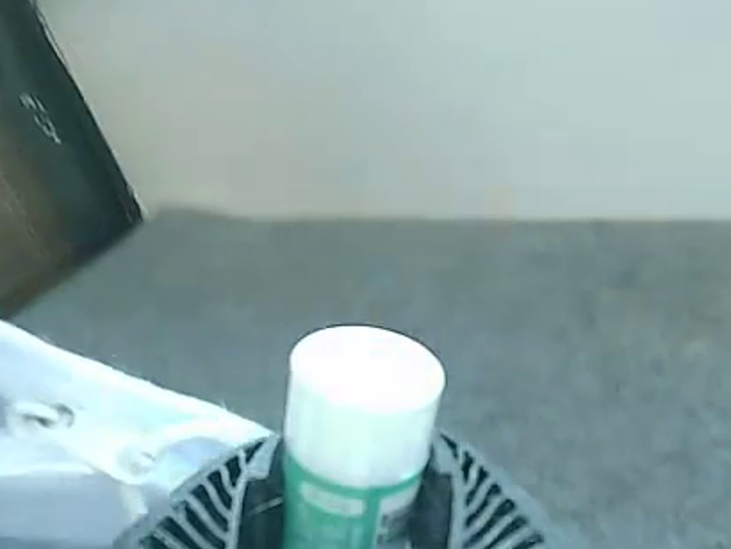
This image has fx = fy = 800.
Relative to the camera, pixel (x=430, y=401) sits at a depth of 11.1cm.
Between pixel (x=653, y=9) and pixel (x=551, y=166), the one that lies farther from the camera is pixel (x=551, y=166).
The distance from the camera to pixel (x=323, y=533) is 11.5cm.
The picture puts pixel (x=632, y=237) at a depth of 47.1cm.
Going straight from pixel (x=430, y=401) to pixel (x=323, y=533) covers 2.5cm.
